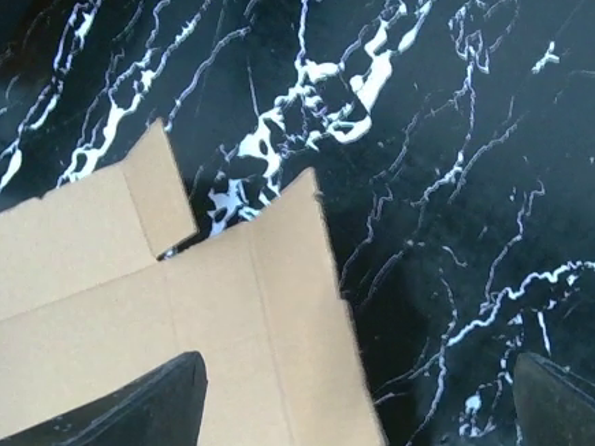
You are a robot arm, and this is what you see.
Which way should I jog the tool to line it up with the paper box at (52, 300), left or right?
left
